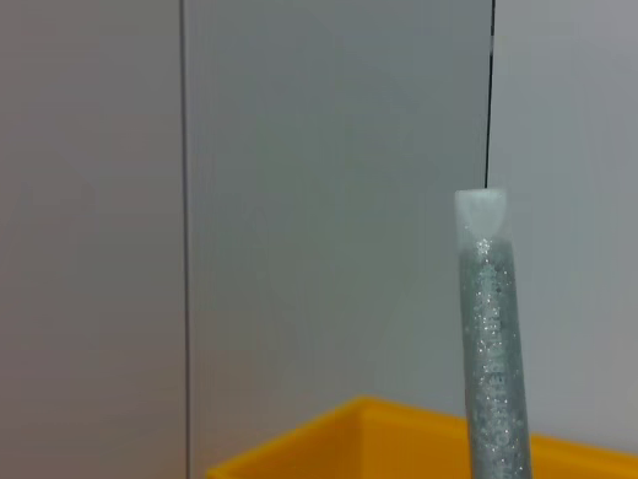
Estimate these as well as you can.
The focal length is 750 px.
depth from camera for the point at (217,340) approx. 42.7 centimeters
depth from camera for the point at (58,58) approx. 33.1 centimeters
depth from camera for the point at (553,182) approx. 69.9 centimeters
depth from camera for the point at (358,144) approx. 53.7 centimeters
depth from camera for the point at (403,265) approx. 60.5 centimeters
